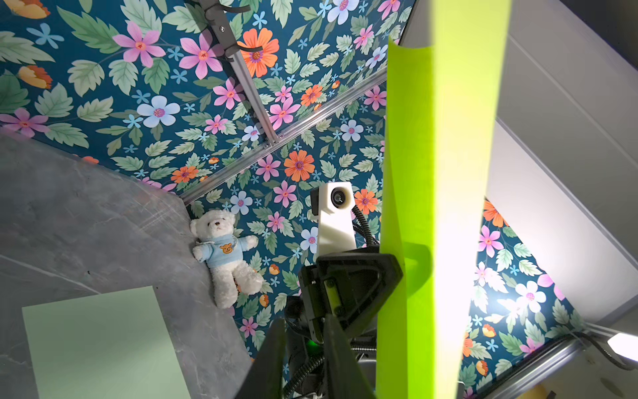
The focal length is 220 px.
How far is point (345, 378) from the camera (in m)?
0.063
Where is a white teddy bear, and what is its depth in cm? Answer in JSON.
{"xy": [220, 248], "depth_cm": 73.6}
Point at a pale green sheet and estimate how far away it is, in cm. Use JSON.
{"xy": [100, 345], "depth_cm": 34.1}
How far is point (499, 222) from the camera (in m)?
0.759
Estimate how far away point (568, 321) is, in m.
0.687
